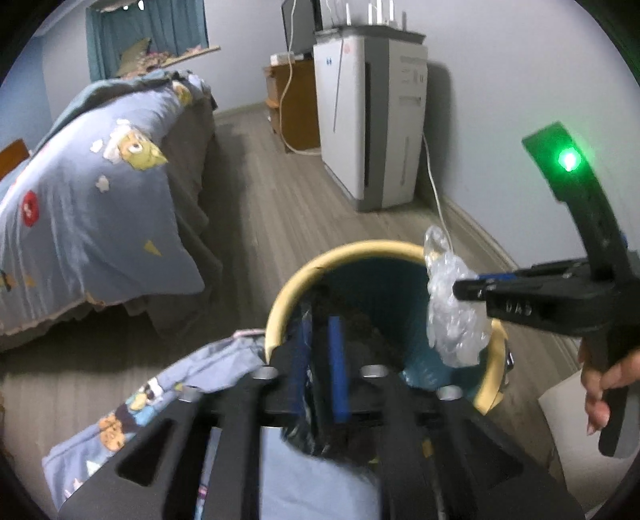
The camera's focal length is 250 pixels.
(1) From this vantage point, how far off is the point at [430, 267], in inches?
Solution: Approximately 9.3 inches.
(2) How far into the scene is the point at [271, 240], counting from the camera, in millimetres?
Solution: Estimated at 740 millimetres.
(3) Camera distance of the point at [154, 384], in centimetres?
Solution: It's roughly 21.9 centimetres from the lens.
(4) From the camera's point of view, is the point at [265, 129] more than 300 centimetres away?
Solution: No
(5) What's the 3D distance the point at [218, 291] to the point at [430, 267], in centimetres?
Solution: My estimate is 54.6 centimetres.
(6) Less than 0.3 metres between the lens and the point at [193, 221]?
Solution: No
